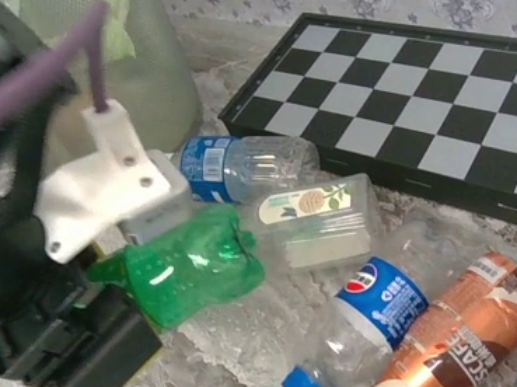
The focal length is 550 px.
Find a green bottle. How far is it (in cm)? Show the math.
Position in the image: (202, 264)
Opposite edges: (133, 296), (254, 237)
Apparent size = √((254 − 133)² + (296 − 237)²) = 135 px
Physical size ≈ 8.2 cm
Distance from the camera = focal length × physical size ÷ apparent size = 550 × 8.2 ÷ 135 = 33.4 cm
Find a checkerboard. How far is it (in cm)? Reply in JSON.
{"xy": [495, 126], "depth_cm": 46.2}
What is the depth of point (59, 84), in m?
0.210
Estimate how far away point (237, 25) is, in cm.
74.4
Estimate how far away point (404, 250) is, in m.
0.396
